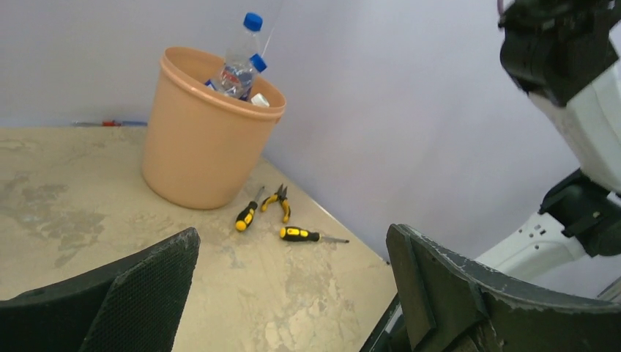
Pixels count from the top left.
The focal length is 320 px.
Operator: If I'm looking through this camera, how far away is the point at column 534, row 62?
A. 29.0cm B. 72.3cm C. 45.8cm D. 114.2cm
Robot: A
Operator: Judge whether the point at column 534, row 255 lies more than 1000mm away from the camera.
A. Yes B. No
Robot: B
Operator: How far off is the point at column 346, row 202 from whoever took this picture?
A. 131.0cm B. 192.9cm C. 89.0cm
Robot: C
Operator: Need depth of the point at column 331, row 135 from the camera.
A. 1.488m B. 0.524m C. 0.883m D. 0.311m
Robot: C
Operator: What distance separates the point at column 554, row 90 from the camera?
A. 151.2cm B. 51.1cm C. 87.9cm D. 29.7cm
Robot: D
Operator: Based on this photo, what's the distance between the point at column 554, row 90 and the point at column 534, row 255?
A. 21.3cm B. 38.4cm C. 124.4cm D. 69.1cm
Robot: A
